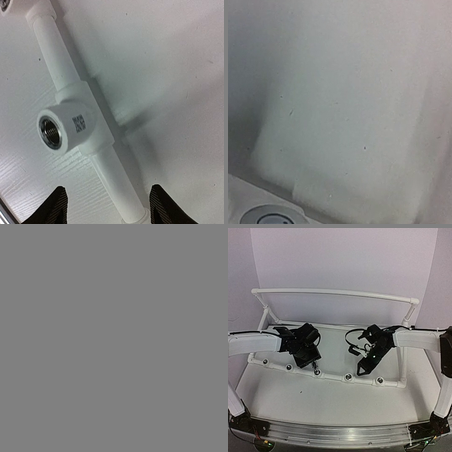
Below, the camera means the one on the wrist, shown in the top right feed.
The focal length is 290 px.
In this image, the depth of the spot at (320,83) is roughly 0.22 meters.
In this image, the depth of the spot at (323,205) is roughly 0.22 meters.
In this image, the depth of the spot at (373,45) is roughly 0.24 meters.
In this image, the depth of the spot at (284,32) is roughly 0.20 meters.
In this image, the depth of the spot at (229,75) is roughly 0.18 meters.
In this image, the depth of the spot at (323,60) is roughly 0.22 meters.
